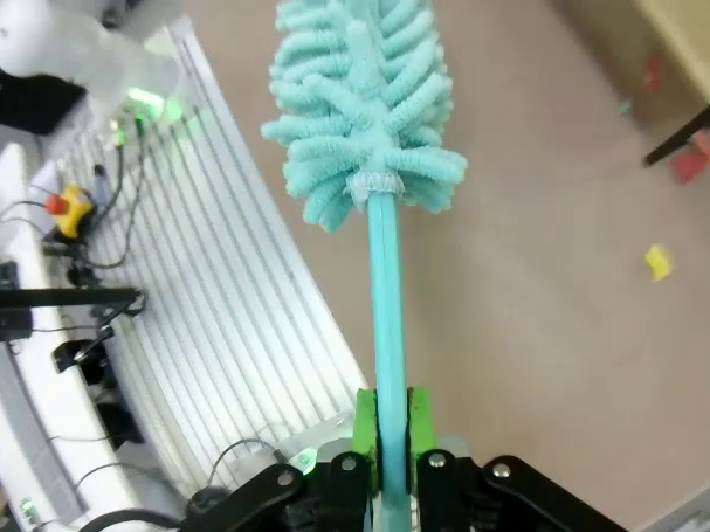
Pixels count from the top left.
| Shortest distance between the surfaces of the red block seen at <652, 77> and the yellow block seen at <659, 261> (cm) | 18.0 |
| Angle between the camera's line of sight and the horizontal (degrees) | 74 |
